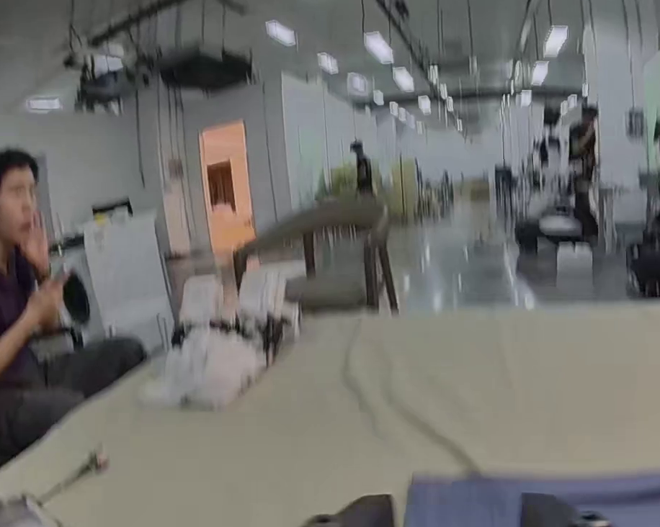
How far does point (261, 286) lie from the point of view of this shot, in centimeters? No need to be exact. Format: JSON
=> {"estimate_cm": 99}
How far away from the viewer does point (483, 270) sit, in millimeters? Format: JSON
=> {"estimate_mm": 3607}
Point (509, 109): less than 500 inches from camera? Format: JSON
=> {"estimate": true}
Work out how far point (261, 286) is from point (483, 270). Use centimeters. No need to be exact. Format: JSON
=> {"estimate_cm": 306}
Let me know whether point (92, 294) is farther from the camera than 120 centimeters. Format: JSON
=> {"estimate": true}
